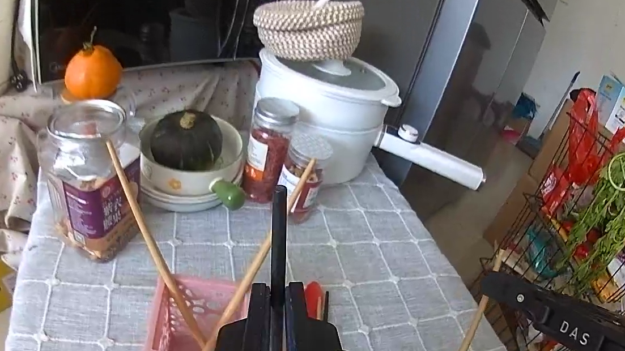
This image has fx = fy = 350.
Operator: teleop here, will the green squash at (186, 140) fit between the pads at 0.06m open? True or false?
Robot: False
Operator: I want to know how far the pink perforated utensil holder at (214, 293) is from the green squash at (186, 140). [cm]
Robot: About 23.3cm
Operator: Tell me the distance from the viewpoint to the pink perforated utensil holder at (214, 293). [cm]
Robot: About 29.0cm
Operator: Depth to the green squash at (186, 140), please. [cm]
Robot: About 44.3cm
